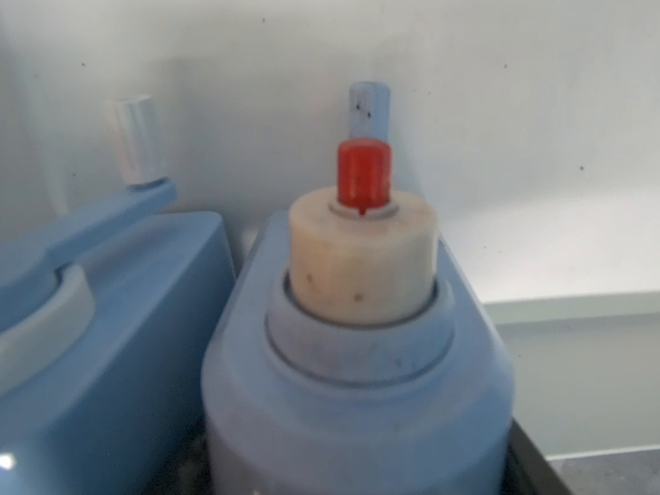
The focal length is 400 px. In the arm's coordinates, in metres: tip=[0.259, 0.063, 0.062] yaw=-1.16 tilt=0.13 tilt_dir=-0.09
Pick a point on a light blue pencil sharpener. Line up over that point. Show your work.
Light blue pencil sharpener: pixel (2, 394)
Spot straight below the gripper: (349, 289)
Gap right in the image ≈ -0.055 m
Gap up in the image ≈ 0.032 m (as if seen from straight overhead; perspective puts the point's pixel below the landing spot)
Image right, in the arm's axes = (cos(yaw), sin(yaw)) = (cos(-1.16), sin(-1.16)) = (0.399, -0.917)
Image up, in the arm's axes = (-sin(yaw), cos(yaw)) = (0.917, 0.399)
Move = gap right × image right + gap up × image up = -0.055 × (0.399, -0.917) + 0.032 × (0.917, 0.399) = (0.007, 0.063) m
Goal = tip + move = (0.259, 0.063) + (0.007, 0.063) = (0.266, 0.126) m
Distance to move = √(0.007² + 0.063²) = 0.063 m
Already lined up (within 0.02 m)? 0.063 ≥ 0.02, so no
